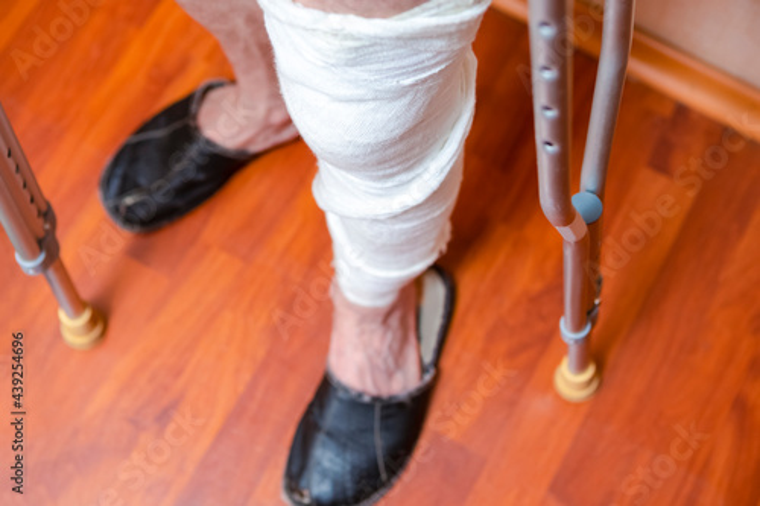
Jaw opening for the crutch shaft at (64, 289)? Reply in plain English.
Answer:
Just about 2 cm.
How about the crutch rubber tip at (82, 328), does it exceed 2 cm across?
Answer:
yes
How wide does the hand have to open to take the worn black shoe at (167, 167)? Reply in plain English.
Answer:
I'd say 10 cm.
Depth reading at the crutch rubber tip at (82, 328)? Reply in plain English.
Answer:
About 149 cm from the camera.
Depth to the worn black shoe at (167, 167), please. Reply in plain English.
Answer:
Close to 155 cm.
